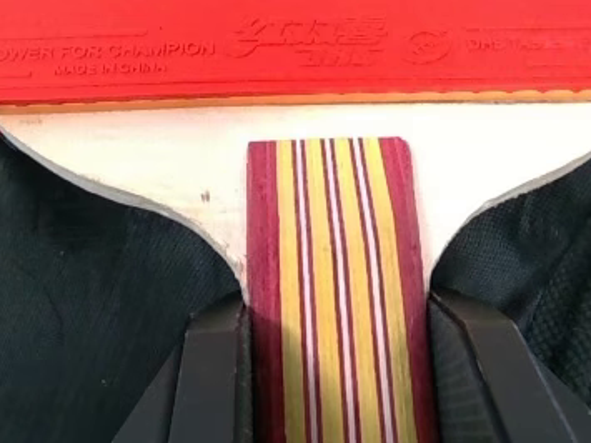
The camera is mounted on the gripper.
<question>How do pixel x=566, y=357 and pixel x=425, y=430 compare, which is closer to the camera?
(a) pixel x=425, y=430
(b) pixel x=566, y=357</question>
<answer>(a)</answer>
<question>Report the depth value at pixel x=432, y=355.
(a) 188 mm
(b) 407 mm
(c) 86 mm</question>
<answer>(c)</answer>
<question>depth from camera for pixel x=297, y=37
(a) 26 mm
(b) 54 mm
(c) 12 mm
(d) 113 mm</question>
<answer>(d)</answer>
<question>Compute the depth of pixel x=193, y=388 in camera coordinates.
(a) 68 mm
(b) 139 mm</question>
<answer>(a)</answer>
